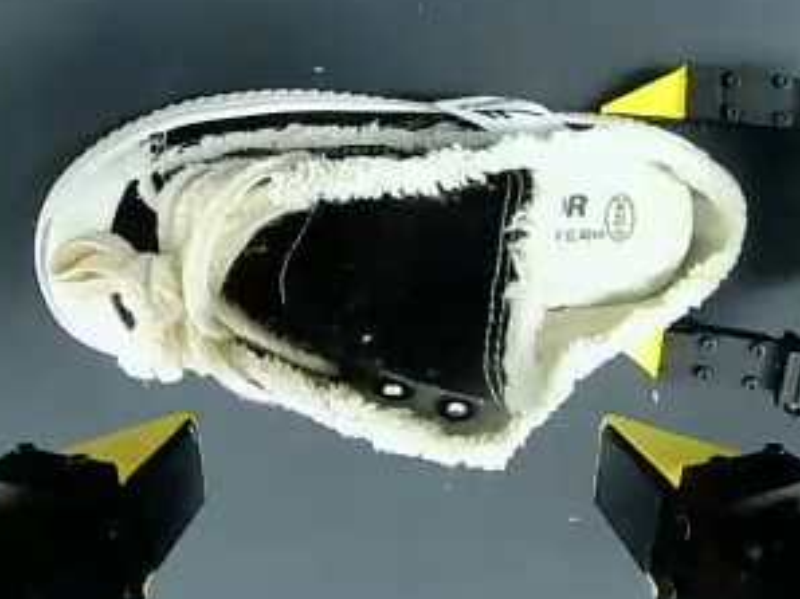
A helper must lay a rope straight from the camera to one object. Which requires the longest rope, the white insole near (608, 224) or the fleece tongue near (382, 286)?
the white insole
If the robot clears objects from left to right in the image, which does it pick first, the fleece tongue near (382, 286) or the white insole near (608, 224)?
the fleece tongue
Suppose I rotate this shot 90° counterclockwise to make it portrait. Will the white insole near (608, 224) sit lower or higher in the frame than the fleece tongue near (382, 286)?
higher
